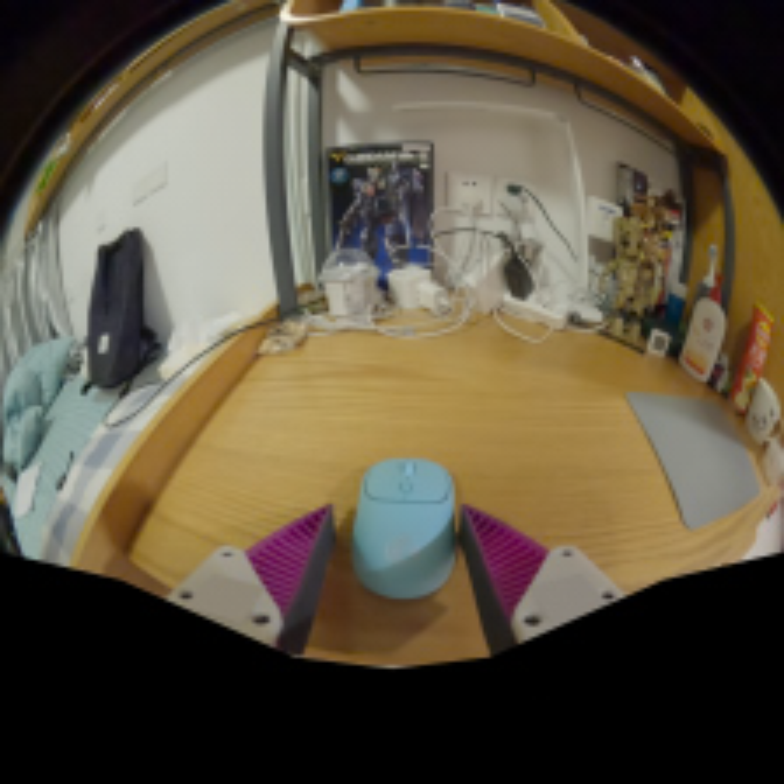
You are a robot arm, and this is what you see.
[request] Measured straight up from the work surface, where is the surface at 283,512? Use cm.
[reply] About 0.0 centimetres
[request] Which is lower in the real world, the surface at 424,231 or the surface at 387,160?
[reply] The surface at 424,231
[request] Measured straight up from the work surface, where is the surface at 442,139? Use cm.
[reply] About 32.7 centimetres
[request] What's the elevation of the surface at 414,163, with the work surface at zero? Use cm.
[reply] About 25.9 centimetres
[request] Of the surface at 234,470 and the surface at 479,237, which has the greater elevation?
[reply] The surface at 479,237
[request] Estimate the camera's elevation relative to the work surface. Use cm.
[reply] About 19.2 centimetres
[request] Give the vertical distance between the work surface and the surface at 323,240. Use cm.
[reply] About 11.9 centimetres
